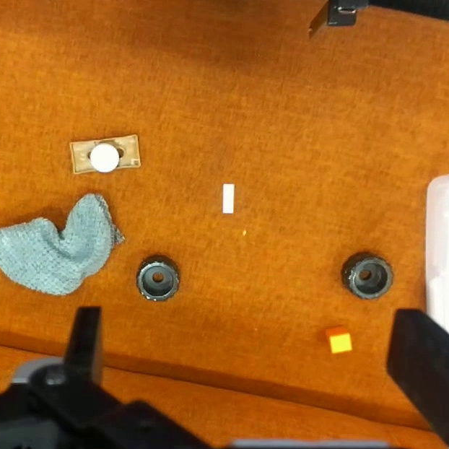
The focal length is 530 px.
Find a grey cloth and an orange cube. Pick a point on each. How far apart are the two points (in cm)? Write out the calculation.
Grey cloth: pixel (50, 248), depth ≈ 68.7 cm
Orange cube: pixel (338, 341), depth ≈ 72.4 cm
Offset across the image ≈ 40.8 cm
Depth offset = 72.4 − 68.7 = 3.7 cm
Straight-line distance = √(offset across the image² + depth offset²) = √(40.8² + 3.7²) = 41.0 cm
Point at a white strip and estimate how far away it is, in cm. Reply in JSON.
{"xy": [227, 198], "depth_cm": 71.8}
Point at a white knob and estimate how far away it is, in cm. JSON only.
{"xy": [105, 158], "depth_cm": 70.6}
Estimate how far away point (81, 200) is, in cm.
68.6
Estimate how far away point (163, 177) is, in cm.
71.7
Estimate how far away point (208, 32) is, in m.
0.674
